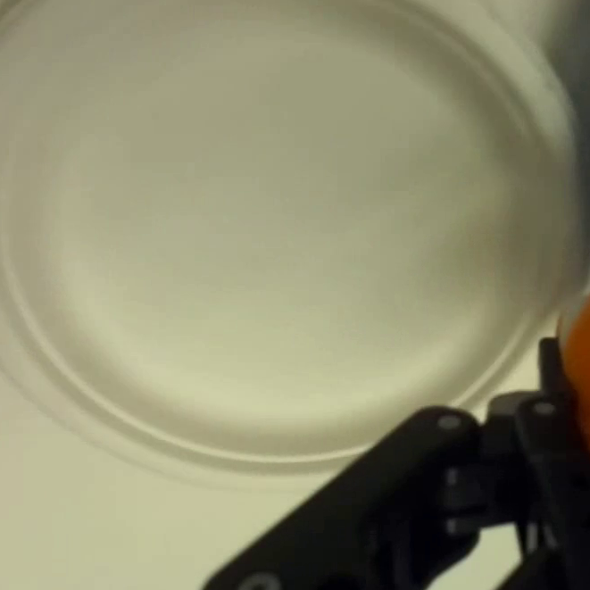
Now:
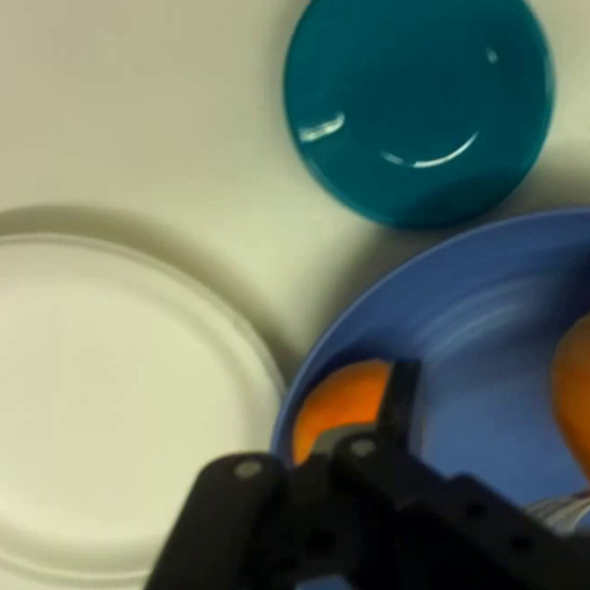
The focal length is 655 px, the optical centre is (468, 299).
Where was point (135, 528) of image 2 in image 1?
[373, 389]
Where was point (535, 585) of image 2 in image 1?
on the gripper
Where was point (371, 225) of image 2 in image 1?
out of view
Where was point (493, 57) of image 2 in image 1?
out of view
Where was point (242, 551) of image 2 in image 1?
on the gripper
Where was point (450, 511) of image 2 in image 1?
on the gripper
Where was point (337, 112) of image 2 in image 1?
out of view
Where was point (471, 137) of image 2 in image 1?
out of view
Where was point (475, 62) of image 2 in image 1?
out of view
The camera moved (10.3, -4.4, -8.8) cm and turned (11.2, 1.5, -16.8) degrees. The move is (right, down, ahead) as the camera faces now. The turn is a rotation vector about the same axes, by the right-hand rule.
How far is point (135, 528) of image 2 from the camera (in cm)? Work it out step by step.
In image 1: (373, 389)
Lens distortion: small
Corrected for the turn = (373, 389) rotated by (-11.2, -1.5, 16.8) degrees = (309, 487)
Shift in x = 309 - 135 = 174 px
Pixels from centre = 309 - 468 = -159 px
Depth = (focal length × move right - pixels from centre × move ahead) / shift = (655 × 10.3 - (-159) × (-8.8)) / 174 = (6746.5 - 1399.2) / 174 = 5347.3 / 174 = 30.7 cm
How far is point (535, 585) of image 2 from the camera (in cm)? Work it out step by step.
In image 1: it moves with the camera, so can't triangulate
Depth ≈ 7.7 cm
